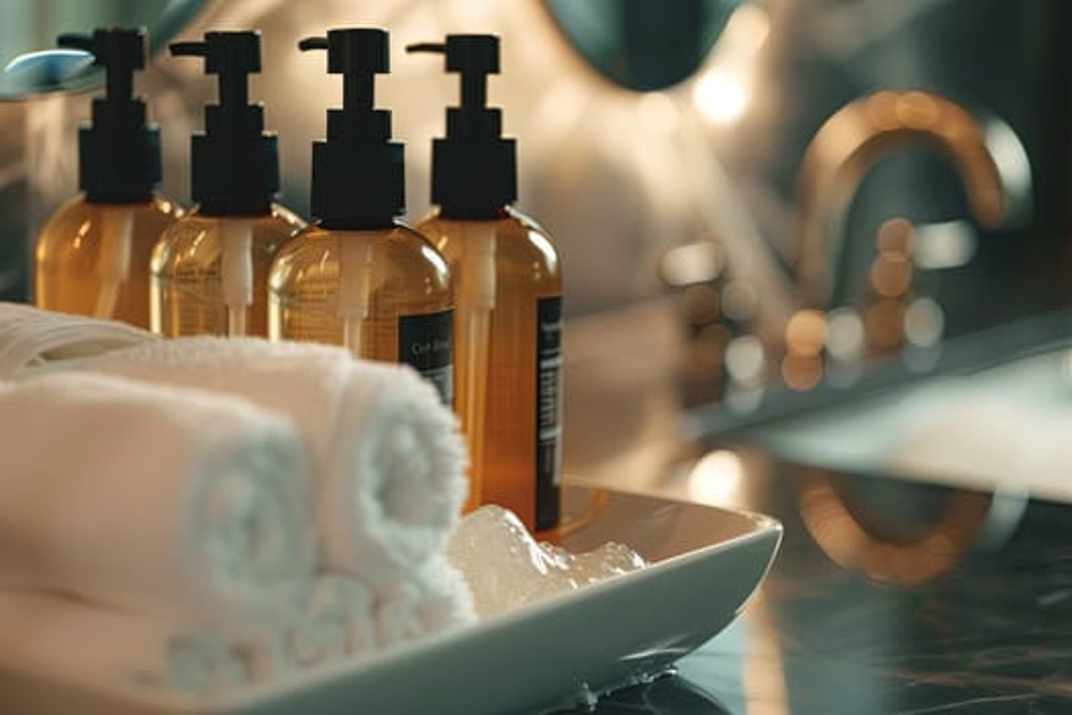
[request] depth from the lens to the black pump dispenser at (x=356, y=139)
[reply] Maybe 102.5cm.
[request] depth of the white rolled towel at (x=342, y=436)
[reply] Maybe 85.8cm.
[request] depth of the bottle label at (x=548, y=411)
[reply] Maybe 113.6cm.
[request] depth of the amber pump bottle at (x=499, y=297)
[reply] Maybe 113.2cm.
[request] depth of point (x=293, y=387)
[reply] Maybe 87.4cm.
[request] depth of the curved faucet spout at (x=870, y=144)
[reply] Maybe 180.9cm.
